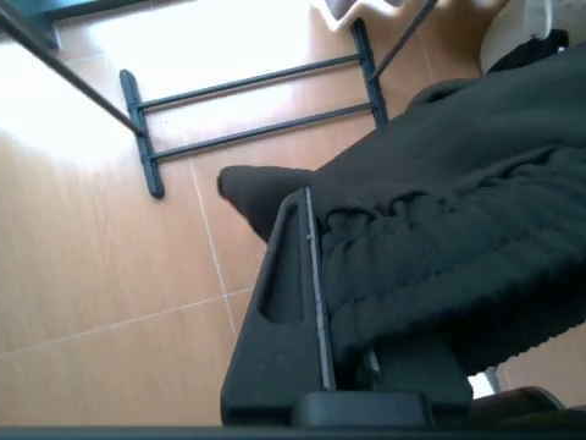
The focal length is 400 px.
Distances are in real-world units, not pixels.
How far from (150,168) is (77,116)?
0.974 feet

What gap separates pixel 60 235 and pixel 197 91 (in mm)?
624

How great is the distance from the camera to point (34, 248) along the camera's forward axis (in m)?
1.230

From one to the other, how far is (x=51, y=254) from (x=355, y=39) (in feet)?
3.908

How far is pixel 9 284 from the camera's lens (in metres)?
1.219

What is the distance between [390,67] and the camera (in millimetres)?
1312

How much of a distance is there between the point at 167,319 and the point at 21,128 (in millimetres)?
760

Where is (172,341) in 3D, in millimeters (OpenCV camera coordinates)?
(-376, 380, 1244)

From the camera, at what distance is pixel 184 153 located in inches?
50.10

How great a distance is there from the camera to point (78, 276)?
1235 mm

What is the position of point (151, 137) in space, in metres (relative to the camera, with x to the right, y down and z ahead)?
(-0.450, -0.264, 1.269)

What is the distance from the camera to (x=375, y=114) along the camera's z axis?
4.258 ft

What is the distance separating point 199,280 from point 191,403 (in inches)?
15.14

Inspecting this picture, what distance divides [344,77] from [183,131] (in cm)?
55.2

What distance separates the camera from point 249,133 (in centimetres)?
127.6

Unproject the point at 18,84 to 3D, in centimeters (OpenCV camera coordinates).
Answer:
(-87.3, -43.0, 125.7)

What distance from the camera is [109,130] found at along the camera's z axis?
4.147 feet

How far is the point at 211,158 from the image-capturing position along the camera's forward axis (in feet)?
4.190
